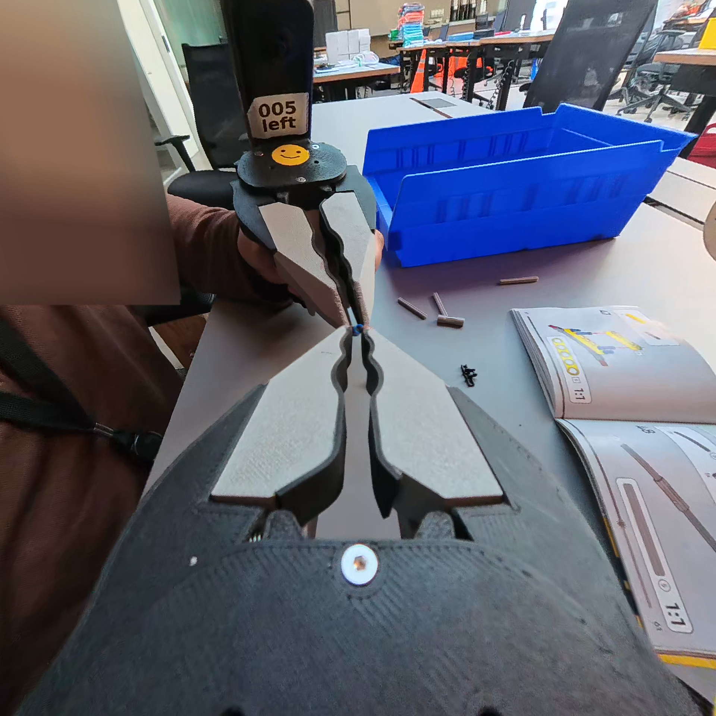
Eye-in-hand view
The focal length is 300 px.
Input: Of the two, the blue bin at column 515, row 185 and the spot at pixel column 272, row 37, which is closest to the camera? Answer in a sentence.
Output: In this photo, of the blue bin at column 515, row 185 and the spot at pixel column 272, row 37, the one closer to the camera is the spot at pixel column 272, row 37.
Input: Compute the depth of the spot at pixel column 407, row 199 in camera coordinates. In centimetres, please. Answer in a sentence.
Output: From where the picture was taken, the spot at pixel column 407, row 199 is about 28.9 cm away.
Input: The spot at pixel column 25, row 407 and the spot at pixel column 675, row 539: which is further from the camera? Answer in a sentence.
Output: In this photo, of the spot at pixel column 25, row 407 and the spot at pixel column 675, row 539, the more distant one is the spot at pixel column 25, row 407.
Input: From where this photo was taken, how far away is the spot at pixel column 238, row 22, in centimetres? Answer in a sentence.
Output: The spot at pixel column 238, row 22 sits 14.6 cm from the camera.
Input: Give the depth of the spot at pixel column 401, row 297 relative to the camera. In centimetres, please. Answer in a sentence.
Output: In camera coordinates, the spot at pixel column 401, row 297 has a depth of 32.1 cm.
